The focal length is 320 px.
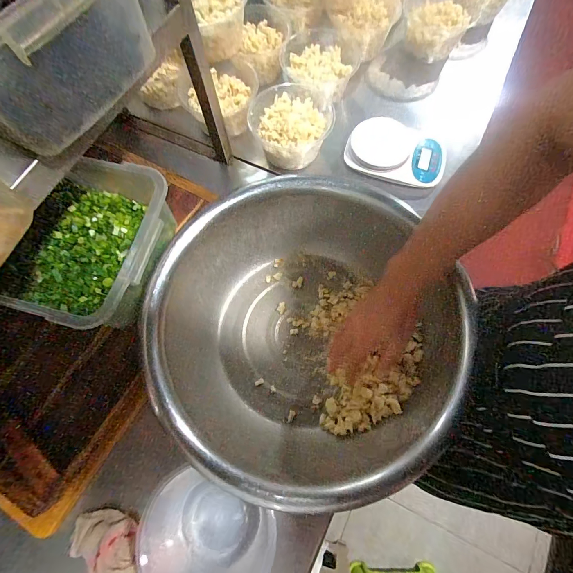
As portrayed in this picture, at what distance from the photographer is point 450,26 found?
750mm

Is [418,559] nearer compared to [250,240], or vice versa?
[250,240]

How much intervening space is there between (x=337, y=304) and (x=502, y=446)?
0.994ft

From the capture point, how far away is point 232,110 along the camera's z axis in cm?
67.1

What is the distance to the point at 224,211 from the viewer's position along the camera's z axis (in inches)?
20.68

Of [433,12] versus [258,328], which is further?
[433,12]

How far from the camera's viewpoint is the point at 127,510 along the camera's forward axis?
493 millimetres

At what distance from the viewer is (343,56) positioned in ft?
2.596

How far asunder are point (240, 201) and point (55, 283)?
1.053 ft

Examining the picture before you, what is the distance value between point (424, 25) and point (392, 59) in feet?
0.315

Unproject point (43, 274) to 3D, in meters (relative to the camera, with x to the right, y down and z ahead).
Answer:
(-0.386, -0.019, 0.513)

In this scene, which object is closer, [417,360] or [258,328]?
[417,360]

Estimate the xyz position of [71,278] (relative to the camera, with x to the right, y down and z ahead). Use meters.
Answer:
(-0.343, -0.013, 0.517)

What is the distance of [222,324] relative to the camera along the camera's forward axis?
585mm

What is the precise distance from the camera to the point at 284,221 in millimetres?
579

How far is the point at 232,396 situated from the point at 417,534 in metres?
1.129

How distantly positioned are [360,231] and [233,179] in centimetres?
35.7

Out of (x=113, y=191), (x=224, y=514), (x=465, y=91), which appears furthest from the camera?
(x=465, y=91)

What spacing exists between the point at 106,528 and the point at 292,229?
1.801ft

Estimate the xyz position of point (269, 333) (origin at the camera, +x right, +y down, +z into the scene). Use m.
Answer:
(-0.030, 0.084, 0.577)

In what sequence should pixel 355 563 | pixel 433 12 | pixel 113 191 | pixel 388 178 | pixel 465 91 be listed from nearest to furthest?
pixel 113 191 < pixel 388 178 < pixel 433 12 < pixel 465 91 < pixel 355 563

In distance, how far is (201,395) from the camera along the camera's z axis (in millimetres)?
520

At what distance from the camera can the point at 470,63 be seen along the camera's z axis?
853 mm
